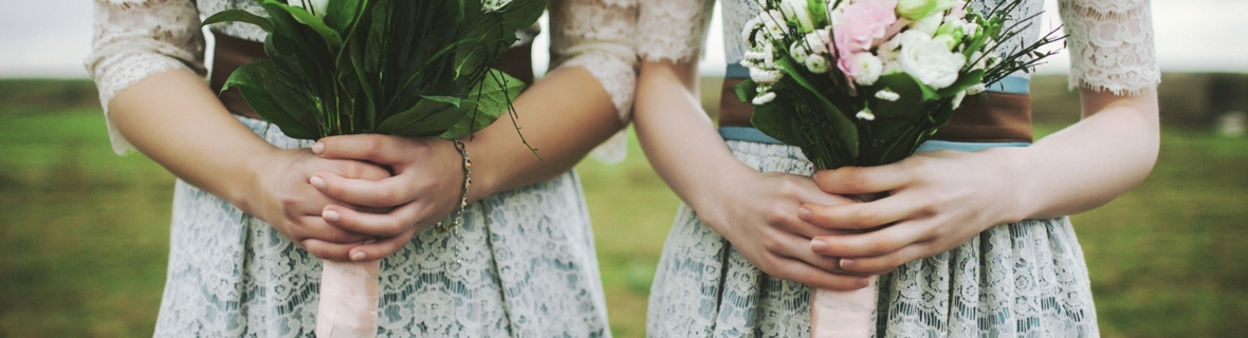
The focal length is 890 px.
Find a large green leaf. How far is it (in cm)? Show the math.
Location: (425, 118)
Opposite edges: (377, 130), (476, 108)
Size in the image = sqrt((476 - 377)^2 + (130 - 108)^2) = 101 px
True size ≈ 6.9 cm
Depth = focal length * true size / size in the image = 890 * 6.9 / 101 = 60.8 cm
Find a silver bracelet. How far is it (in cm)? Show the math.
Location: (463, 194)
Opposite edges: (452, 228), (463, 143)
Size in the image = sqrt((463 - 452)^2 + (228 - 143)^2) = 86 px
True size ≈ 6.7 cm
Depth = focal length * true size / size in the image = 890 * 6.7 / 86 = 69.3 cm
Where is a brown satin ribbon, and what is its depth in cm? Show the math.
Location: (254, 52)
Opposite edges: (214, 69), (531, 61)
Size in the image = sqrt((531 - 214)^2 + (69 - 61)^2) = 317 px
True size ≈ 25.9 cm
Depth = focal length * true size / size in the image = 890 * 25.9 / 317 = 72.7 cm
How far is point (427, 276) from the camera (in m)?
0.723
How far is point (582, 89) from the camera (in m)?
0.750
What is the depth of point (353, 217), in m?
0.601
